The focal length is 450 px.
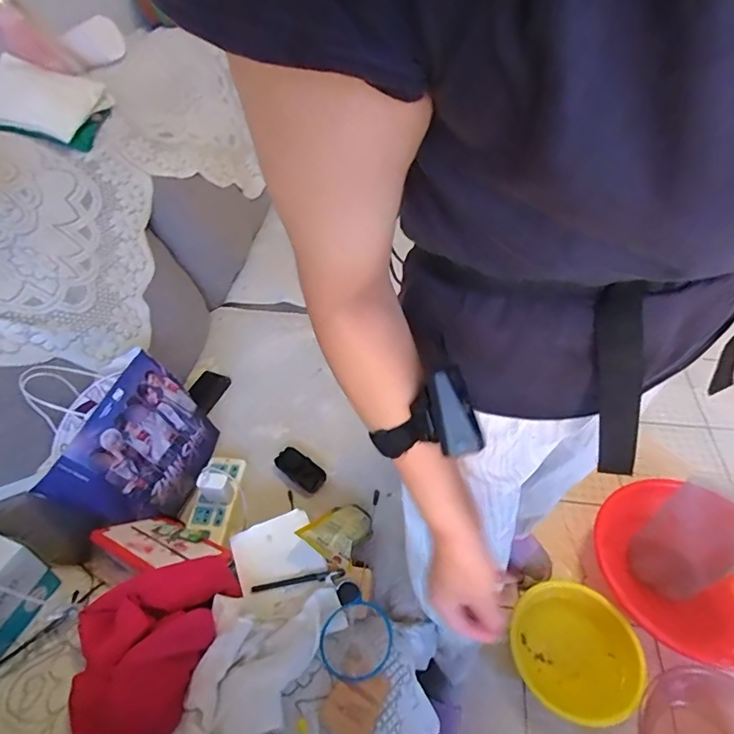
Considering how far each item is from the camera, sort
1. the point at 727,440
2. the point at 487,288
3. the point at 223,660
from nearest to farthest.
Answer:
the point at 487,288 < the point at 223,660 < the point at 727,440

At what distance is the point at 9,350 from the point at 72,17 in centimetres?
90.5

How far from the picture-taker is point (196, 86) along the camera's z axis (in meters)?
1.27

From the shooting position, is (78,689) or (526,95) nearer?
(526,95)

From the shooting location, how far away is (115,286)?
2.976ft

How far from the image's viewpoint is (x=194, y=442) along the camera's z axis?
0.89m

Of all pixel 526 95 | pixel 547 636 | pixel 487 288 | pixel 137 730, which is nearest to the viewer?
pixel 526 95

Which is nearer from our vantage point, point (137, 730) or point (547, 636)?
point (137, 730)

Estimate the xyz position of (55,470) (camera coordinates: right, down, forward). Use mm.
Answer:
(-470, 156, 674)

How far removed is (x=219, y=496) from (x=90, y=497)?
208mm

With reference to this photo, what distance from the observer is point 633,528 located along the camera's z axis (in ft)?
3.57

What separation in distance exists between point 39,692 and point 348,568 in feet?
1.36

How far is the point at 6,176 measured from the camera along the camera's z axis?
0.81 m

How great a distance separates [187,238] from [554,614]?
124.8 centimetres

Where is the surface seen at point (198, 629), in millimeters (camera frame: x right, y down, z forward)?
(-216, 336, 571)

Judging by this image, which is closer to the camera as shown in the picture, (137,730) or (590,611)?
(137,730)

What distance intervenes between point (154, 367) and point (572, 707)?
104.9cm

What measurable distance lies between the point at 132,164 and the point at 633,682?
1528mm

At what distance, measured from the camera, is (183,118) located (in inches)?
46.57

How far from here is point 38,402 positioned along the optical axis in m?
0.69

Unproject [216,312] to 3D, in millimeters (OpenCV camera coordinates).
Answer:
(-412, -147, 1241)

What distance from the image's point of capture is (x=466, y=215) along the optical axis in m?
0.30

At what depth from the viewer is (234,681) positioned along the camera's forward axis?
0.55m
